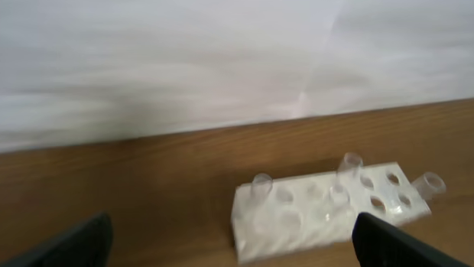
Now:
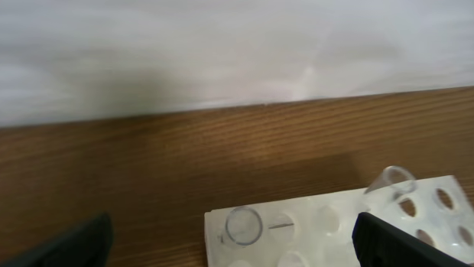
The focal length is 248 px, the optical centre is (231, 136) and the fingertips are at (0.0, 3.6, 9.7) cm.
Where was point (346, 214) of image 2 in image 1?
[326, 188]
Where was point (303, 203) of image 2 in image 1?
[297, 182]
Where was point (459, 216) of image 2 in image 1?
[401, 188]
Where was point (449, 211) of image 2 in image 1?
[394, 185]
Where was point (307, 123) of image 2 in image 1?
[303, 135]
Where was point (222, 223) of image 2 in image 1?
[248, 189]
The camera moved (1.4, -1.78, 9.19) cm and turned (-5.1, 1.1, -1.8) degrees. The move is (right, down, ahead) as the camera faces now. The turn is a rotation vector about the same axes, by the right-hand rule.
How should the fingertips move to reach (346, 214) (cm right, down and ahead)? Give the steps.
In image 1: (326, 188)
Lens distortion: small
With the camera's turn undone = (326, 188) rotated by (5.1, -1.1, 1.8) degrees = (318, 168)
Parallax in y = 168 − 214 = -46 px
Pixels from centre = 168 − 136 = 32 px
Depth = (focal length × move down − pixels from centre × move ahead) ÷ parallax = (248 × (-1.78) − 32 × 9.19) ÷ (-46) = (-441.44 − 294.08) ÷ (-46) = -735.52 ÷ (-46) = 16.0 cm
Right of the camera = (x − centre x) × depth ÷ focal length = (346 − 231) × 16.0 ÷ 248 = 7.4 cm
Down from the camera = (y − centre y) × depth ÷ focal length = (214 − 136) × 16.0 ÷ 248 = 5.0 cm
From the fingertips = (right, down, depth) − fingertips = (7.4, 5.0, 16.0) − (0.0, 3.6, 9.7) = (7.4, 1.4, 6.3) cm
Between the fingers? no
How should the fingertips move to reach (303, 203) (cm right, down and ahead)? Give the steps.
In image 1: (297, 182)
Lens distortion: small
With the camera's turn undone = (297, 182) rotated by (5.1, -1.1, 1.8) degrees = (290, 161)
Parallax in y = 161 − 203 = -42 px
Pixels from centre = 161 − 136 = 25 px
Depth = (focal length × move down − pixels from centre × move ahead) ÷ parallax = (248 × (-1.78) − 25 × 9.19) ÷ (-42) = (-441.44 − 229.75) ÷ (-42) = -671.19 ÷ (-42) = 16.0 cm
Right of the camera = (x − centre x) × depth ÷ focal length = (303 − 231) × 16.0 ÷ 248 = 4.6 cm
Down from the camera = (y − centre y) × depth ÷ focal length = (203 − 136) × 16.0 ÷ 248 = 4.3 cm
From the fingertips = (right, down, depth) − fingertips = (4.6, 4.3, 16.0) − (0.0, 3.6, 9.7) = (4.6, 0.7, 6.3) cm
Between the fingers? no
